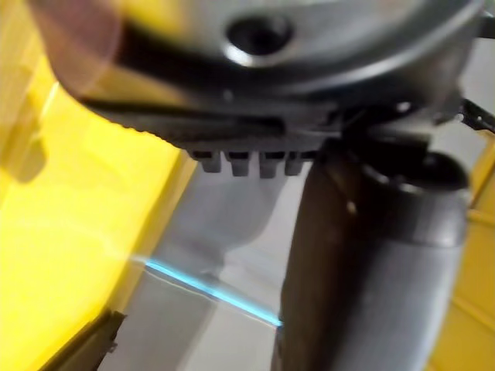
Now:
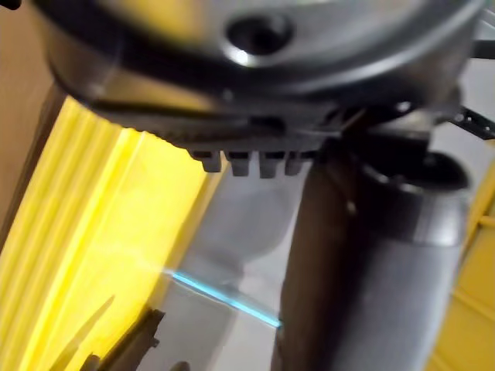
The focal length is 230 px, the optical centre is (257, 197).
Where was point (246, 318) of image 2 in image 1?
[226, 309]
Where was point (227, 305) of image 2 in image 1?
[205, 296]
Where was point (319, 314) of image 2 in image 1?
on the gripper
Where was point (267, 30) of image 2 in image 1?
on the gripper
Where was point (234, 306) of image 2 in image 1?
[214, 296]
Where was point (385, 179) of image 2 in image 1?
on the gripper
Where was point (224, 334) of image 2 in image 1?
[203, 323]
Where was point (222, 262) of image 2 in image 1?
[201, 250]
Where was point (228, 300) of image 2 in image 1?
[207, 289]
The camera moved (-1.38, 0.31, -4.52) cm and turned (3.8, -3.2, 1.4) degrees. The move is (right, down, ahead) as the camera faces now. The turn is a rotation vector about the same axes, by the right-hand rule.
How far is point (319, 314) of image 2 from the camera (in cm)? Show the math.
In image 1: it moves with the camera, so can't triangulate
Depth by eye ≈ 6.0 cm
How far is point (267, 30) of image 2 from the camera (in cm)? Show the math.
In image 1: it moves with the camera, so can't triangulate
Depth by eye ≈ 4.3 cm
